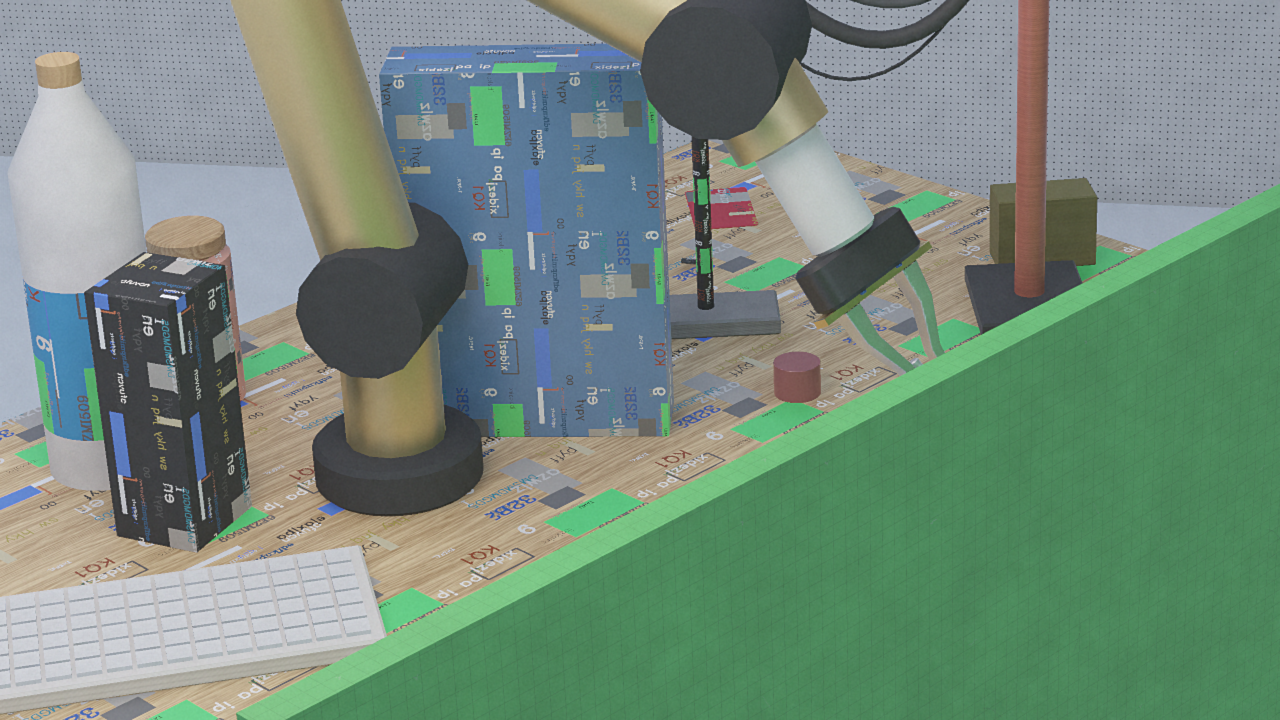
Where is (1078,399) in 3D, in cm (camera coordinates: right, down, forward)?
(23.8, 2.1, 162.0)

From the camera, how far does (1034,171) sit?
7.507 ft

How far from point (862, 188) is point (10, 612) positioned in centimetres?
92.8

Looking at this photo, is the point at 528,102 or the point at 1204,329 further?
the point at 528,102

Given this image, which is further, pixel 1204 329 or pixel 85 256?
pixel 85 256

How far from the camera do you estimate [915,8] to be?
15.624ft

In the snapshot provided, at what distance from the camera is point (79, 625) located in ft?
6.34

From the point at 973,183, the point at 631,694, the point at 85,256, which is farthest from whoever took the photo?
the point at 973,183

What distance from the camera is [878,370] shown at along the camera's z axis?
2262mm

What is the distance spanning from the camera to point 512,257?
2.12 metres

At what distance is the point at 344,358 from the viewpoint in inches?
80.54

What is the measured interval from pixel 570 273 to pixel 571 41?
2.83m

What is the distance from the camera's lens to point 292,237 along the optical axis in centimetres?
485.1

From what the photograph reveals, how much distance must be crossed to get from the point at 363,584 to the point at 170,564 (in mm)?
152

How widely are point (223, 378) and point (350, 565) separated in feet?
0.54

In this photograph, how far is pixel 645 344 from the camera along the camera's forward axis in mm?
2146

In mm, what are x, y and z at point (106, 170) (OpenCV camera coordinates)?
(-366, -130, 2050)
